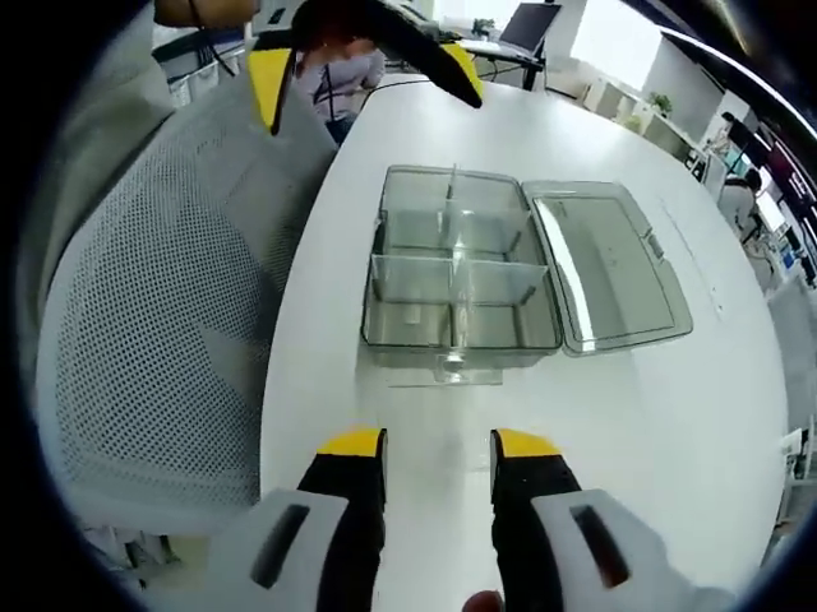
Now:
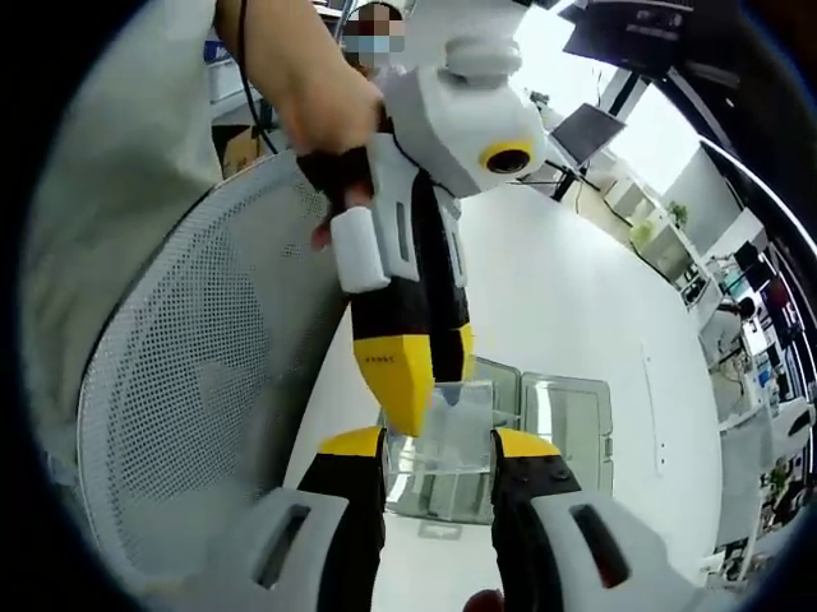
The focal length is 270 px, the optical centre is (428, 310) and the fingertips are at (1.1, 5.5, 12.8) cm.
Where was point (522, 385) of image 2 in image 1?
[527, 200]
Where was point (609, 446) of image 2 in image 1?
[656, 248]
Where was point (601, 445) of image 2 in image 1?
[645, 246]
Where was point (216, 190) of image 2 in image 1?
[175, 113]
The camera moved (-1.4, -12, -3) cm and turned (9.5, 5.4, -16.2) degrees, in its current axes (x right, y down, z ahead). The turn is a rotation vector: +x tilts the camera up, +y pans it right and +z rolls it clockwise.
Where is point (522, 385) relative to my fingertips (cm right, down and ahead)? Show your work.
Same point in image 1: (527, 200)
Lens distortion: too large to triangulate
Depth by eye ≈ 26.5 cm
Right of the camera ≈ 10.0 cm
Down from the camera ≈ 7.9 cm
From the fingertips = (right, down, depth) - fingertips = (10.0, 7.9, 26.5) - (1.1, 5.5, 12.8) = (8.9, 2.4, 13.7) cm
Between the fingers? no
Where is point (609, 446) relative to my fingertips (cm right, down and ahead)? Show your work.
Same point in image 1: (656, 248)
Lens distortion: too large to triangulate
Depth by eye ≈ 21.6 cm
Right of the camera ≈ 19.7 cm
Down from the camera ≈ 14.8 cm
From the fingertips = (right, down, depth) - fingertips = (19.7, 14.8, 21.6) - (1.1, 5.5, 12.8) = (18.6, 9.3, 8.8) cm
Between the fingers? no
